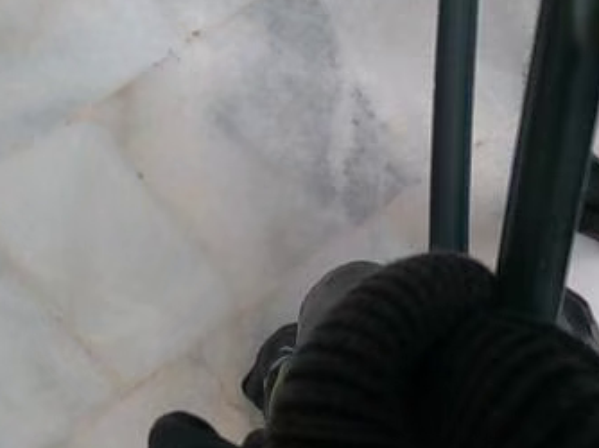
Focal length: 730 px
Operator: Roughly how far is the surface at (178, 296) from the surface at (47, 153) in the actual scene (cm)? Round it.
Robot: approximately 19cm
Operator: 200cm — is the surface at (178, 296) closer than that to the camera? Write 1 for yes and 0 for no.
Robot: 1
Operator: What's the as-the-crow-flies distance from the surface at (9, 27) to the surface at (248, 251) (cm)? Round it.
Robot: approximately 32cm
